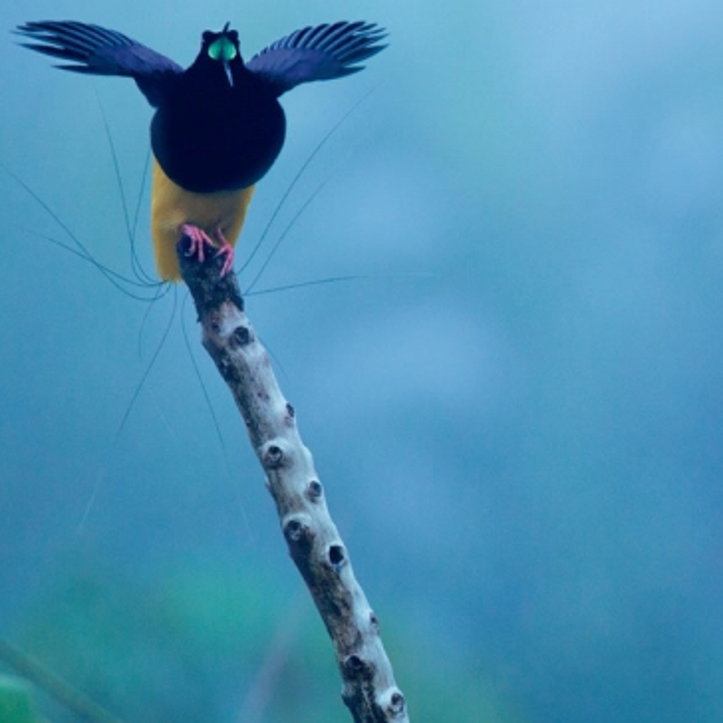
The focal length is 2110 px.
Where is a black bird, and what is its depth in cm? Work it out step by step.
Position in the image: (207, 116)
Opposite edges: (24, 44), (386, 40)
Size in pixels = √((386 − 24)² + (44 − 40)²) = 362 px
Physical size ≈ 29.0 cm
Distance from the camera = focal length × physical size / size in pixels = 2110 × 29.0 / 362 = 169.0 cm
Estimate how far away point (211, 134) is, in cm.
167.6
